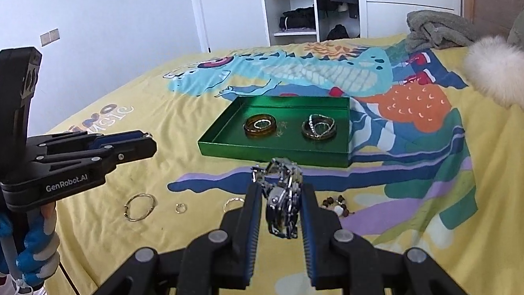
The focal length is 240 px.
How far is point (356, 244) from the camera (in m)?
0.069
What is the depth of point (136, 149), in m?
0.178
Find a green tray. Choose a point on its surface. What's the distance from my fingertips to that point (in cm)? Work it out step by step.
Where the fingertips would meet: at (282, 192), depth ≈ 12.9 cm
Green tray: at (221, 145), depth ≈ 46.3 cm
Forward = object depth - fingertip depth = 46.3 - 12.9 = 33.4 cm
Right of the fingertips ≈ -11.7 cm
Down from the fingertips ≈ 0.3 cm
Distance = √(forward² + right² + down²) = √(33.4² + (-11.7)² + 0.3²) = 35.4 cm
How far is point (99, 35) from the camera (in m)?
1.503
